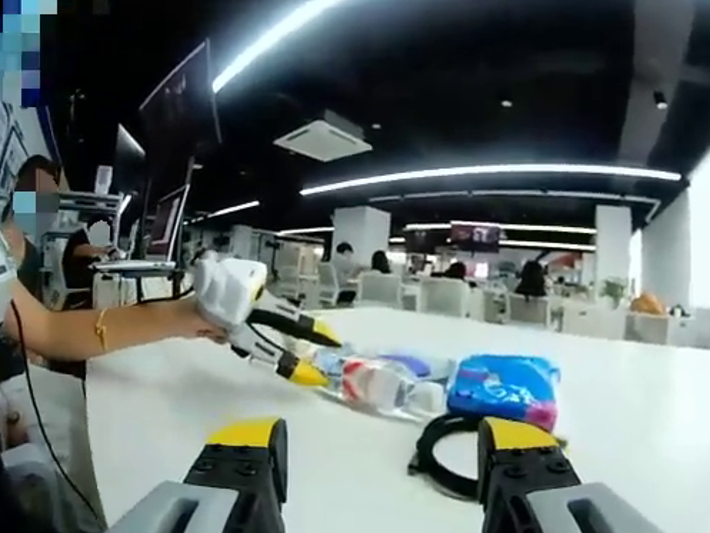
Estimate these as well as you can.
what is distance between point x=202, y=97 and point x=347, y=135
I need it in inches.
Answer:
That's roughly 117.4 inches.
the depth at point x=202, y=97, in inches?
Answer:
Looks like 29.5 inches.
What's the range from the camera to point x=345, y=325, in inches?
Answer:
Roughly 35.3 inches from the viewpoint.
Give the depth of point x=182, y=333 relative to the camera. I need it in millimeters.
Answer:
About 325 millimeters from the camera.
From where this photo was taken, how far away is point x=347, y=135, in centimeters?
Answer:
Estimated at 349.9 centimeters.
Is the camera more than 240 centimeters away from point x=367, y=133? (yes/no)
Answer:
Yes
